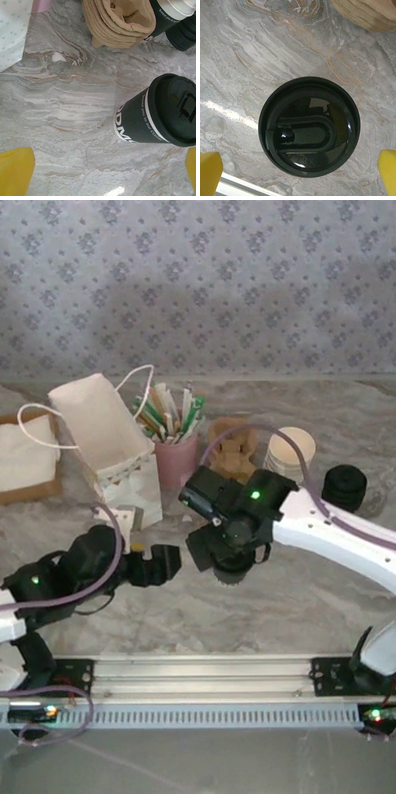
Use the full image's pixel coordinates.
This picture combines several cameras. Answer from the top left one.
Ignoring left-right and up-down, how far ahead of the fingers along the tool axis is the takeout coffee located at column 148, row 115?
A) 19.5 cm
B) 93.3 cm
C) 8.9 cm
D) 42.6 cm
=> C
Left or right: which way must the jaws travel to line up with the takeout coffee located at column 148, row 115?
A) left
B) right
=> B
